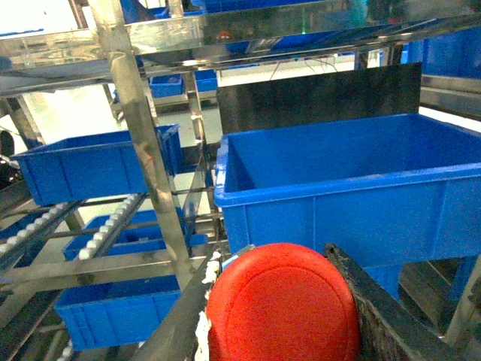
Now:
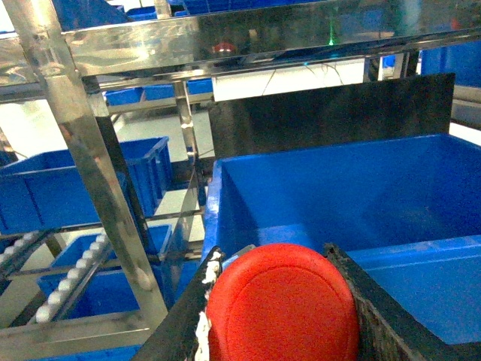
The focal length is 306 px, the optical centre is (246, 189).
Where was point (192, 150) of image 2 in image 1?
[200, 138]
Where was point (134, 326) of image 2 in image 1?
[160, 259]
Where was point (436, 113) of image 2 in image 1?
[407, 97]
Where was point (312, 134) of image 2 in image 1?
[303, 113]
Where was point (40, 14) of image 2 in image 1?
[112, 10]
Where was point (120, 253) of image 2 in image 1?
[153, 192]
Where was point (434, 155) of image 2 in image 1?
[406, 131]
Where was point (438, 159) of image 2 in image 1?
[410, 135]
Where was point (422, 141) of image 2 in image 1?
[396, 120]
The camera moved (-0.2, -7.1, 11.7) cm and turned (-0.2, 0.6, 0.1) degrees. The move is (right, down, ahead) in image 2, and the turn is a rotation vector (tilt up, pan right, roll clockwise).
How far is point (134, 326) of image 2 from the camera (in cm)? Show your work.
In image 1: (160, 259)
Lens distortion: small
With the camera's turn undone = (160, 259) rotated by (0.2, -0.6, -0.1) degrees = (157, 258)
Disparity in y = 258 - 326 = -68 px
Pixels from centre = 258 - 189 = 69 px
Depth = (focal length × move down - pixels from centre × move ahead) / disparity = (306 × (-7.1) - 69 × 11.7) / (-68) = (-2172.6 - 807.3) / (-68) = -2979.9 / (-68) = 43.8 cm
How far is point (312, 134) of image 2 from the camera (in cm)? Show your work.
In image 1: (303, 113)
Lens distortion: small
With the camera's turn undone = (303, 113) rotated by (0.2, -0.6, -0.1) degrees = (300, 112)
Disparity in y = 112 - 134 = -22 px
Pixels from centre = 112 - 189 = -77 px
Depth = (focal length × move down - pixels from centre × move ahead) / disparity = (306 × (-7.1) - (-77) × 11.7) / (-22) = (-2172.6 - (-900.9)) / (-22) = -1271.7 / (-22) = 57.8 cm
